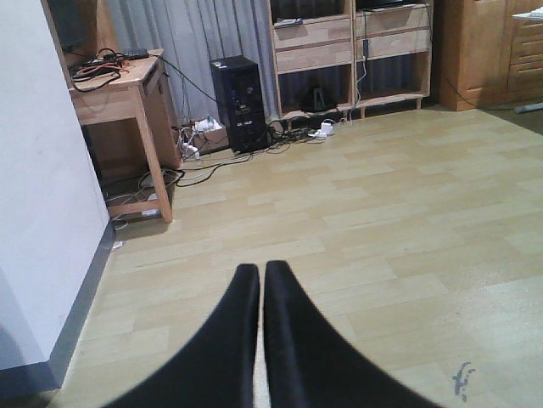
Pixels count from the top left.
pixel <423, 384> depth estimate:
3.7 ft
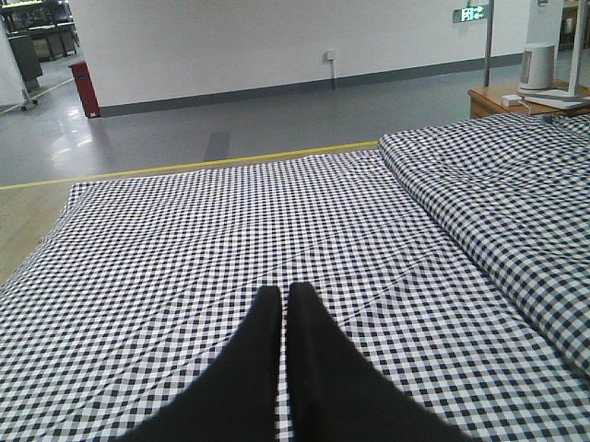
pixel <28, 307> depth estimate:
3.1 ft
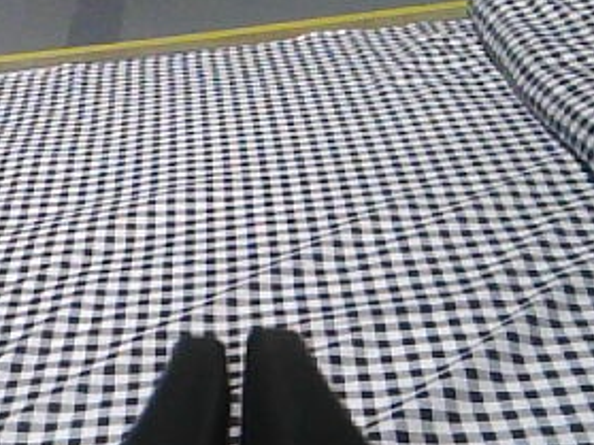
pixel <384, 152> depth estimate:
3.8 ft
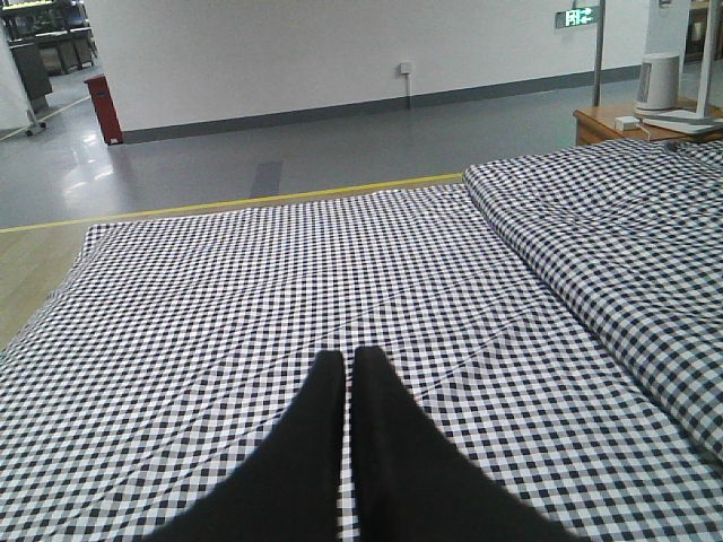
pixel <123, 516> depth estimate:
2.1 ft
